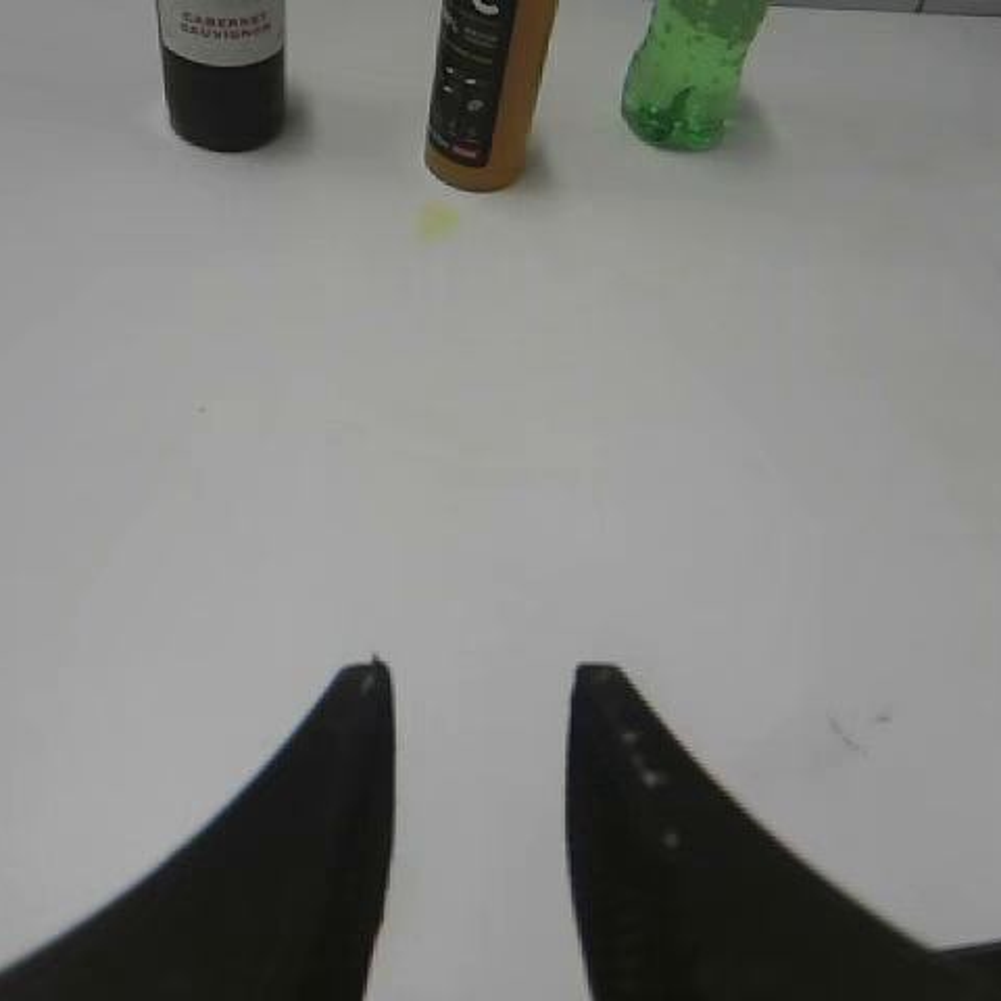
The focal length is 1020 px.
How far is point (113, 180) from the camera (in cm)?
50.6
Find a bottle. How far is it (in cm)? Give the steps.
Pixel: (493, 40)
Edges: (435, 86), (534, 98)
Span in pixels = √((534 − 435)² + (98 − 86)²) = 100 px
Actual span ≈ 4.7 cm
Distance = focal length × actual span ÷ span in pixels = 1020 × 4.7 ÷ 100 = 47.9 cm
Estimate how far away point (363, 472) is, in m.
0.41
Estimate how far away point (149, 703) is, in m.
0.34
